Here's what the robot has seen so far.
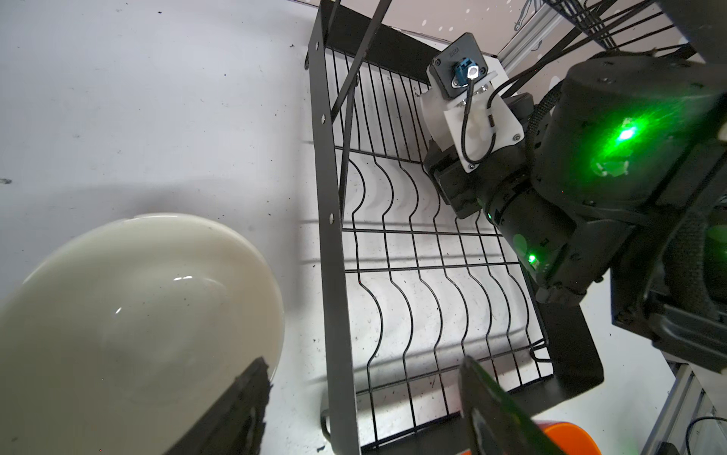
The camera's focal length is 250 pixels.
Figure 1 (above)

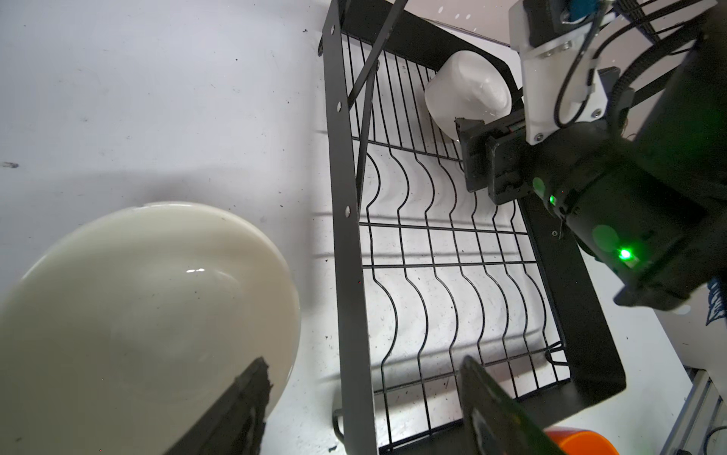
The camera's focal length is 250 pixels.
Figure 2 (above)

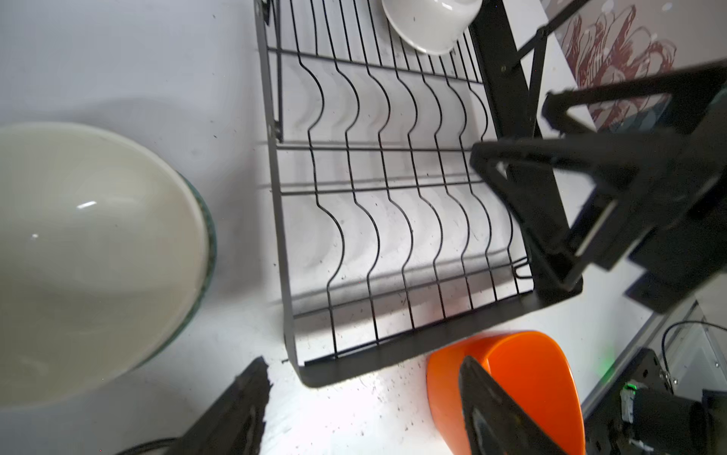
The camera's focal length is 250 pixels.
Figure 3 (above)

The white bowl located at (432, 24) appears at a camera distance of 26.9 cm.
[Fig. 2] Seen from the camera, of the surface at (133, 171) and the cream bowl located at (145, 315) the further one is the surface at (133, 171).
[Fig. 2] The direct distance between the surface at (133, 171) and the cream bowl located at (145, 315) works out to 10.7 cm.
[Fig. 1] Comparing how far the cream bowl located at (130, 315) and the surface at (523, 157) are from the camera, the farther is the surface at (523, 157).
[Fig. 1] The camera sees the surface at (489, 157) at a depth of 22.1 cm.
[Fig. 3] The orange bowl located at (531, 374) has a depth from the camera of 23.8 cm.
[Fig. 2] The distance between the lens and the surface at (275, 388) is 12.4 cm.
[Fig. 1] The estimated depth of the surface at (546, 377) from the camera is 29.1 cm.
